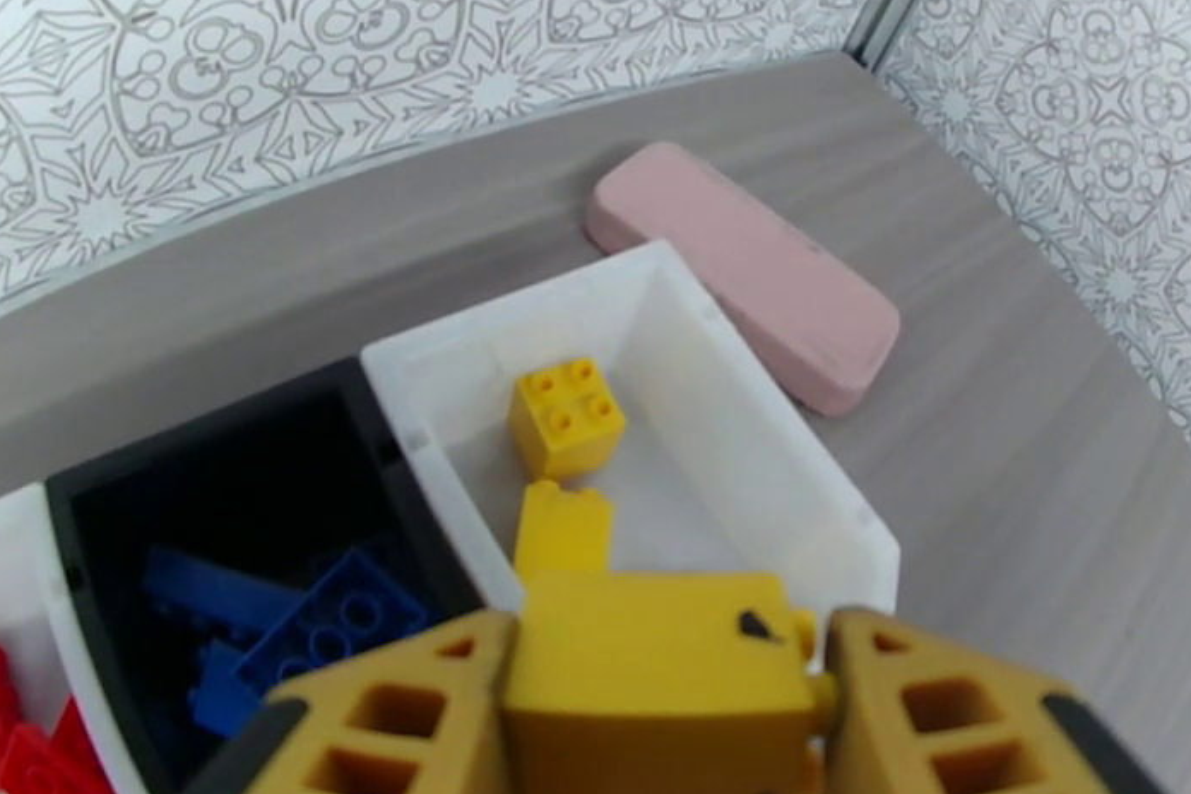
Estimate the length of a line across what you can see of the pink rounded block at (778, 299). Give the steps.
Actual size ≈ 16.3 cm
Edge pixels: (612, 171), (876, 375)
Apparent size = √((876 - 612)² + (375 - 171)²) = 334 px
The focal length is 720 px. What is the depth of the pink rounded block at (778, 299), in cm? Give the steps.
Depth = focal length · actual size / apparent size = 720 · 16.3 / 334 = 35.1 cm
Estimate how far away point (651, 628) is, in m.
0.084
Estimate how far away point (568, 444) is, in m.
0.251
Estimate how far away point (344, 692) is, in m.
0.061
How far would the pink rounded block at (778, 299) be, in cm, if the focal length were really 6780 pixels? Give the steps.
Depth = focal length · actual size / apparent size = 6780 · 16.3 / 334 = 330.9 cm
